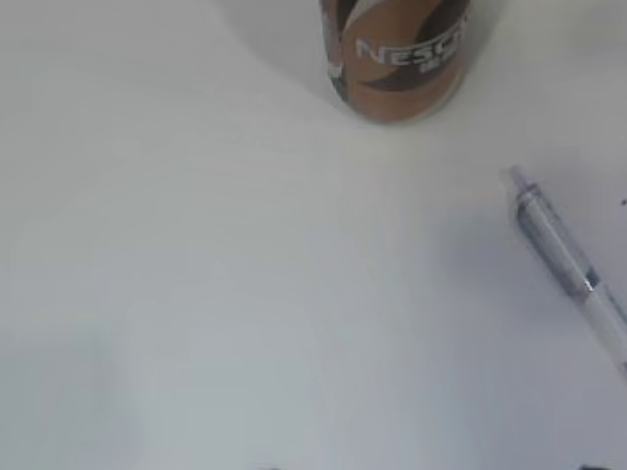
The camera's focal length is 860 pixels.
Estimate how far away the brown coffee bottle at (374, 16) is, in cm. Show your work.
Real size ≈ 5.2 cm
Opposite edges: (321, 16), (465, 16)
Size in the image = 465 - 321 = 144 px
Depth = focal length · real size / size in the image = 860 · 5.2 / 144 = 31.1 cm
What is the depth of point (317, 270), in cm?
36.0
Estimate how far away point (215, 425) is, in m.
0.343
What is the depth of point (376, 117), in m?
0.366
